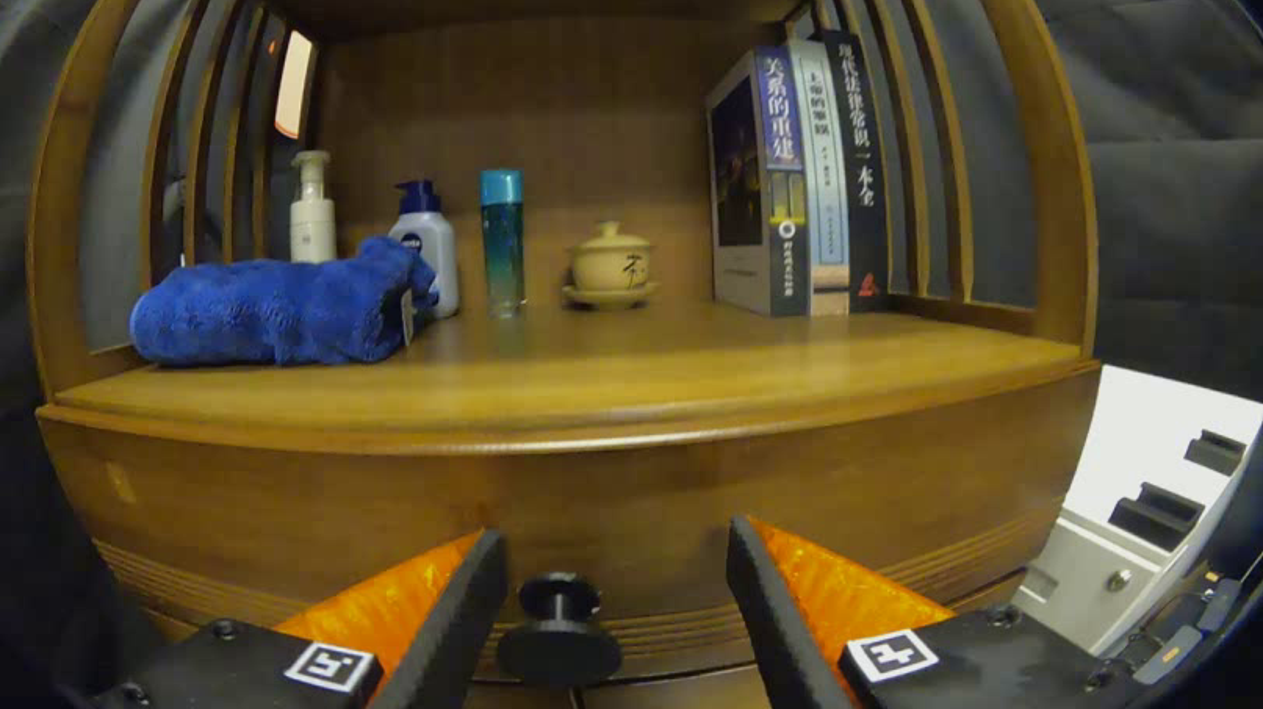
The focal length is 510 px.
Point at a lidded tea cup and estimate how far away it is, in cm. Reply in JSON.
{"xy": [611, 265], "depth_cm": 43.2}
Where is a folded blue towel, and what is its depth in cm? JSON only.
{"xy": [279, 312], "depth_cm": 21.7}
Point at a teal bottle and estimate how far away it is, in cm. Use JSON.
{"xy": [501, 240], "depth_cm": 42.9}
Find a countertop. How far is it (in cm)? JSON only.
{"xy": [600, 379], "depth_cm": 20.5}
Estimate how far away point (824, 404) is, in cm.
16.8
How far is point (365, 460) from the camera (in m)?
0.15
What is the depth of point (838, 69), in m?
0.33
